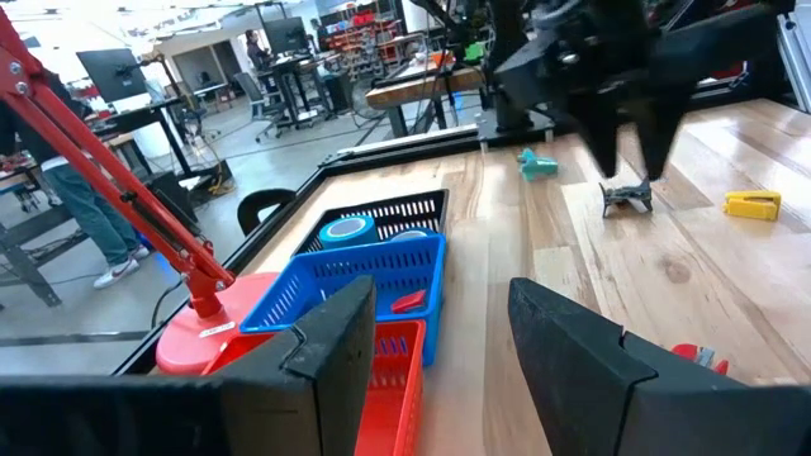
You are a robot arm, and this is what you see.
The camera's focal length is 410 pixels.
how far from the blue tape roll @ (350, 232) are the gripper tips right now
In m, please. Tell me briefly.
Around 0.336 m to the blue tape roll @ (350, 232).
Could you tell me how far to the left or right the small basket @ (412, 210) is from the fingers (m)? Tell me briefly.
0.007 m left to line up with the small basket @ (412, 210).
Tell me the along-axis distance from the gripper's tips to the small basket @ (412, 210). In m, please. Answer in a sentence.
The small basket @ (412, 210) is 0.369 m ahead.
